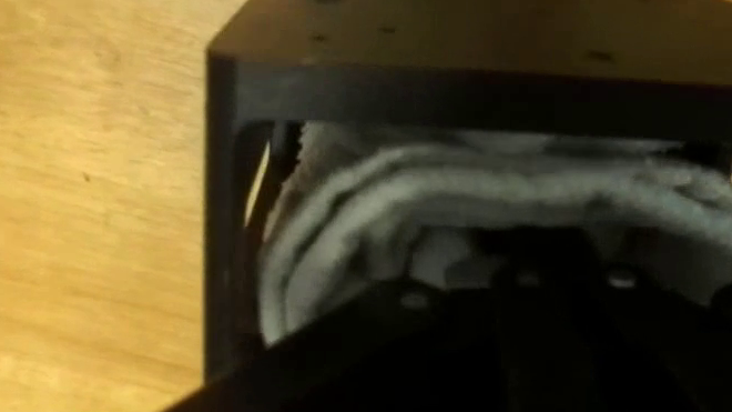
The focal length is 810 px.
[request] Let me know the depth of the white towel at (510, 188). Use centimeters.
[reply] 14.3 centimeters
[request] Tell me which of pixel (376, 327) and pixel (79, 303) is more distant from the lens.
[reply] pixel (79, 303)
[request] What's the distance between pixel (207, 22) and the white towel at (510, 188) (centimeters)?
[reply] 14.6 centimeters
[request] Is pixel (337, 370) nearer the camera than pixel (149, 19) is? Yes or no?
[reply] yes
